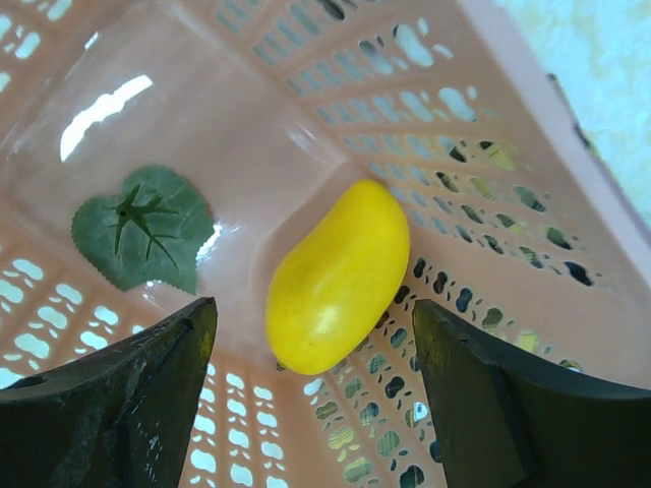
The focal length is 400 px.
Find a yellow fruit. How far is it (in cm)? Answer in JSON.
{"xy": [338, 275], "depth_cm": 22.1}
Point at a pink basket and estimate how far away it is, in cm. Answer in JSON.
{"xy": [295, 92], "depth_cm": 22.0}
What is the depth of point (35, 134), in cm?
20.5
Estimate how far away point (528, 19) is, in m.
0.266
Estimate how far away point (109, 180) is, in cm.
22.0
